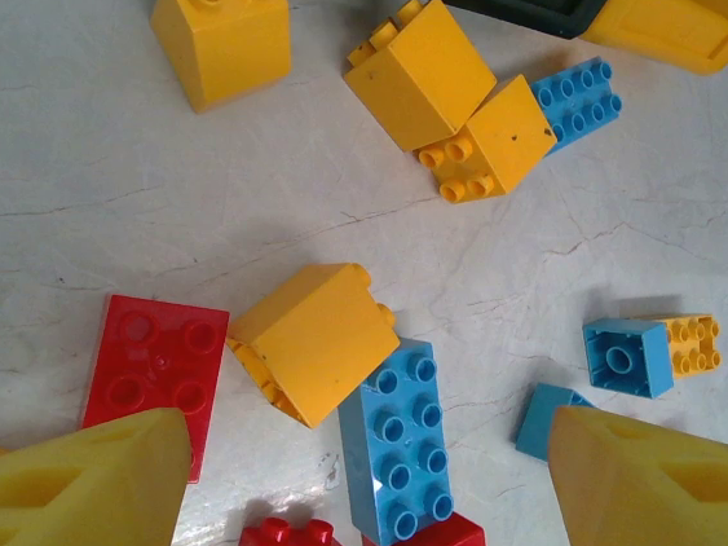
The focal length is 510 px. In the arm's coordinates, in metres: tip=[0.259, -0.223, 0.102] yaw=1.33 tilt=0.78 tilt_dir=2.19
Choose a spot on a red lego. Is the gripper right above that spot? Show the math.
Red lego: at (159, 355)
Going straight down, the gripper lands at: (225, 378)
Error right in the image ≈ -0.024 m
Error up in the image ≈ 0.011 m
Image right, in the arm's axes = (cos(yaw), sin(yaw)) = (cos(1.33), sin(1.33)) = (0.238, 0.971)
Image up, in the arm's axes = (-sin(yaw), cos(yaw)) = (-0.971, 0.238)
Move = error right × image right + error up × image up = -0.024 × (0.238, 0.971) + 0.011 × (-0.971, 0.238) = (-0.016, -0.021) m
New position = tip + move = (0.259, -0.223) + (-0.016, -0.021) = (0.243, -0.244) m
Distance to move = √((-0.016)² + (-0.021)²) = 0.026 m
Lined up (within 0.02 m)? 0.026 ≥ 0.02, so no
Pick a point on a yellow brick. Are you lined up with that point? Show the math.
Yellow brick: at (317, 335)
Going straight down, the gripper lands at: (225, 378)
Error right in the image ≈ 0.016 m
Error up in the image ≈ 0.015 m
Image right, in the arm's axes = (cos(yaw), sin(yaw)) = (cos(1.33), sin(1.33)) = (0.238, 0.971)
Image up, in the arm's axes = (-sin(yaw), cos(yaw)) = (-0.971, 0.238)
Move = error right × image right + error up × image up = 0.016 × (0.238, 0.971) + 0.015 × (-0.971, 0.238) = (-0.011, 0.019) m
New position = tip + move = (0.259, -0.223) + (-0.011, 0.019) = (0.248, -0.204) m
Distance to move = √((-0.011)² + 0.019²) = 0.022 m
Lined up (within 0.02 m)? 0.022 ≥ 0.02, so no
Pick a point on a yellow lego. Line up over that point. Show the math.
Yellow lego: at (220, 21)
Going straight down, the gripper lands at: (225, 378)
Error right in the image ≈ -0.015 m
Error up in the image ≈ 0.101 m
Image right, in the arm's axes = (cos(yaw), sin(yaw)) = (cos(1.33), sin(1.33)) = (0.238, 0.971)
Image up, in the arm's axes = (-sin(yaw), cos(yaw)) = (-0.971, 0.238)
Move = error right × image right + error up × image up = -0.015 × (0.238, 0.971) + 0.101 × (-0.971, 0.238) = (-0.102, 0.009) m
New position = tip + move = (0.259, -0.223) + (-0.102, 0.009) = (0.157, -0.214) m
Distance to move = √((-0.102)² + 0.009²) = 0.102 m
Lined up already (within 0.02 m)? 0.102 ≥ 0.02, so no
